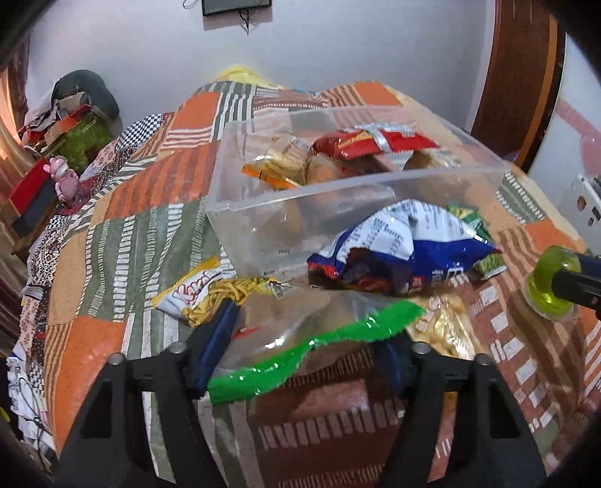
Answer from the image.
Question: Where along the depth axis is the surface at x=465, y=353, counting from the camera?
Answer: 88 mm

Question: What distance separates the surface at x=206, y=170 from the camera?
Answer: 263 mm

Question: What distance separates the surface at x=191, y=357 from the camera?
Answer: 69 mm

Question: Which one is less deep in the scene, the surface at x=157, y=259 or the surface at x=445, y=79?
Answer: the surface at x=157, y=259

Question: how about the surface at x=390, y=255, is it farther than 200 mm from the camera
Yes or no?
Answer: no

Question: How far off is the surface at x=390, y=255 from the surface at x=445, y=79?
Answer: 2200 mm

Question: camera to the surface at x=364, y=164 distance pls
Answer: 167 mm

